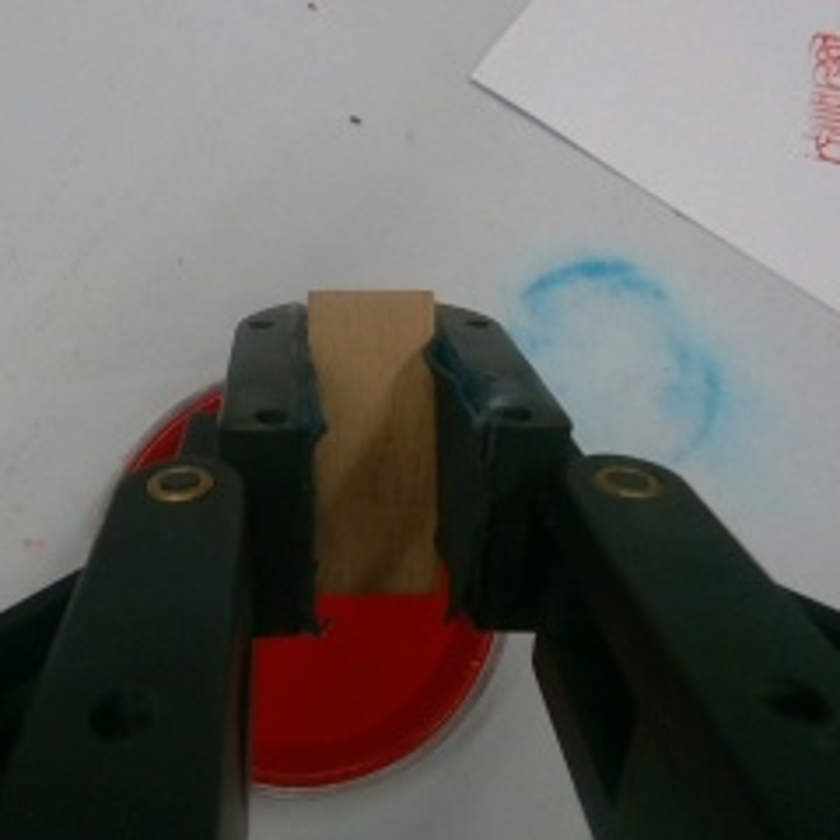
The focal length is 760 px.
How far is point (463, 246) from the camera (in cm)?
16.9
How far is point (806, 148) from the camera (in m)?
0.17
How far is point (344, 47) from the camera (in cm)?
18.2
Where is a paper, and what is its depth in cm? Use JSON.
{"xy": [838, 127], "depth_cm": 17.1}
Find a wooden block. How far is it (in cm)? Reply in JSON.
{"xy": [369, 327], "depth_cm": 9.9}
